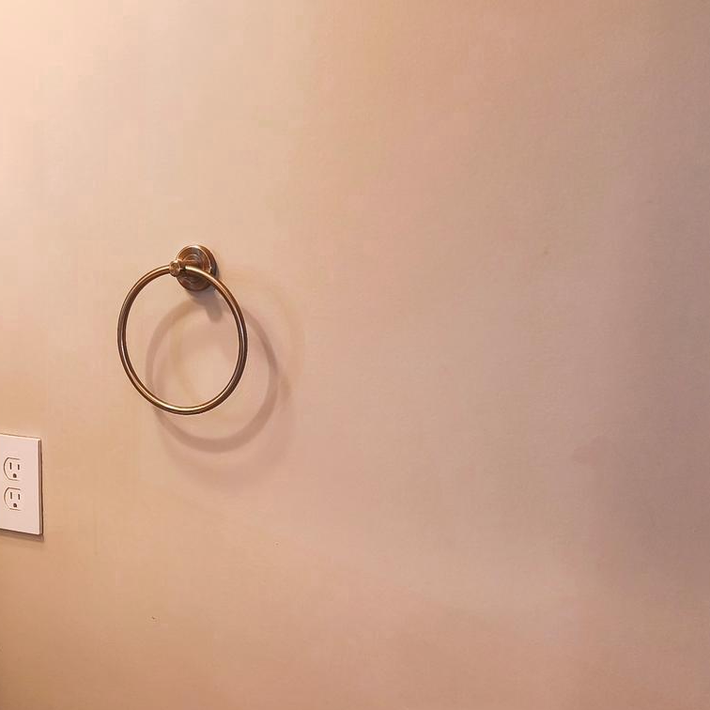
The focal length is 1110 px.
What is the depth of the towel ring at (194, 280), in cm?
125.7
